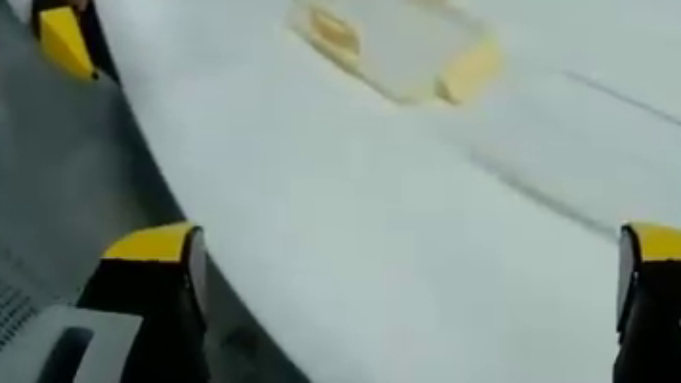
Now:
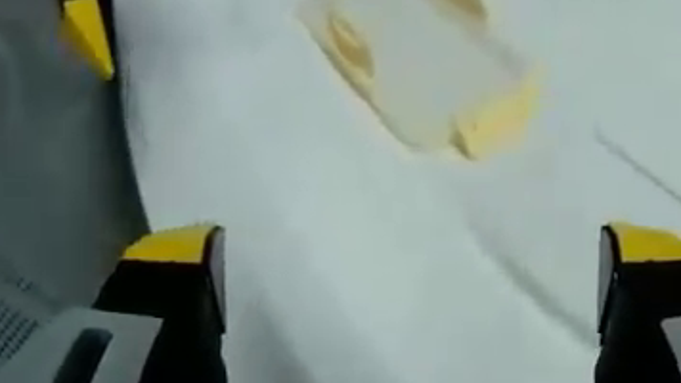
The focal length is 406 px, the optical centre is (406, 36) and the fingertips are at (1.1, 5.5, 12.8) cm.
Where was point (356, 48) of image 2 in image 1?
[342, 33]
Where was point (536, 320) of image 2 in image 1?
[536, 215]
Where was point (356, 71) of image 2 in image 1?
[343, 52]
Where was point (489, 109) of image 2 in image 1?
[462, 64]
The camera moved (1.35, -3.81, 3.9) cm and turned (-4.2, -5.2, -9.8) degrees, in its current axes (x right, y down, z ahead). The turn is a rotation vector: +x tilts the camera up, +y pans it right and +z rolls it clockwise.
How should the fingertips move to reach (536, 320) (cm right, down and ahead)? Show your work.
Same point in image 1: (536, 215)
Lens distortion: too large to triangulate
Estimated depth ~ 15.1 cm
Right of the camera ~ 6.2 cm
Down from the camera ~ 13.5 cm
Offset = (right, down, depth) - fingertips = (6.2, 13.5, 15.1) - (1.1, 5.5, 12.8) = (5.1, 8.0, 2.3) cm
Between the fingers? no
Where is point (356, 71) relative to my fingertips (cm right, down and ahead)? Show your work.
Same point in image 1: (343, 52)
Lens distortion: small
With the camera's turn undone = (343, 52) rotated by (4.2, 5.2, 9.8) degrees = (381, 15)
Disparity in y = 15 - 71 = -56 px
Pixels from centre = 15 - 36 = -21 px
Depth = (focal length * move down - pixels from centre * move ahead) / disparity = (406 * (-3.81) - (-21) * 3.9) / (-56) = (-1546.86 - (-81.9)) / (-56) = -1464.96 / (-56) = 26.2 cm
Right of the camera = (x - centre x) * depth / focal length = (356 - 406) * 26.2 / 406 = -3.2 cm
Down from the camera = (y - centre y) * depth / focal length = (71 - 36) * 26.2 / 406 = 2.3 cm
Offset = (right, down, depth) - fingertips = (-3.2, 2.3, 26.2) - (1.1, 5.5, 12.8) = (-4.3, -3.2, 13.4) cm
Between the fingers? no
